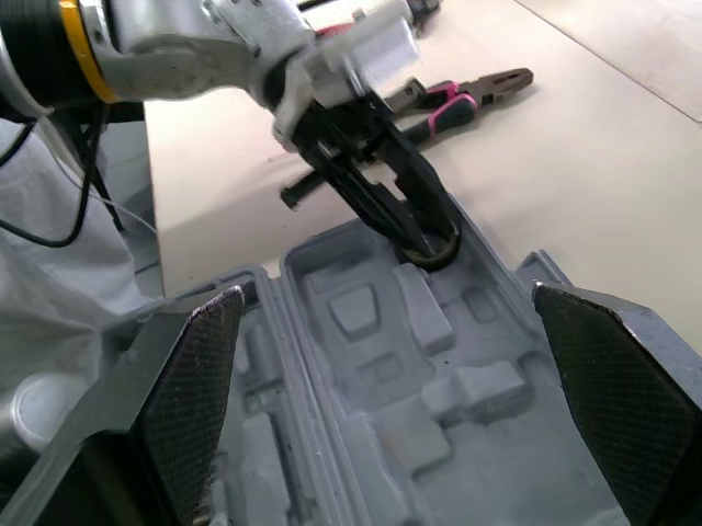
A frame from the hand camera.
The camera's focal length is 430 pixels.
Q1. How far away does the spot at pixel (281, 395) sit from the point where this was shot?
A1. approx. 9.0 inches

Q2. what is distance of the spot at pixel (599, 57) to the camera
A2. approx. 13.9 inches

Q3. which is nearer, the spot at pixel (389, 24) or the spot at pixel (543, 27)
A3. the spot at pixel (389, 24)

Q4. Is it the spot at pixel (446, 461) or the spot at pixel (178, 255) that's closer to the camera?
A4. the spot at pixel (446, 461)

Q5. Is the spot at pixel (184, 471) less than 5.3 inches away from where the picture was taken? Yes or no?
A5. yes

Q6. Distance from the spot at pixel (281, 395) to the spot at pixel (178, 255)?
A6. approx. 5.9 inches

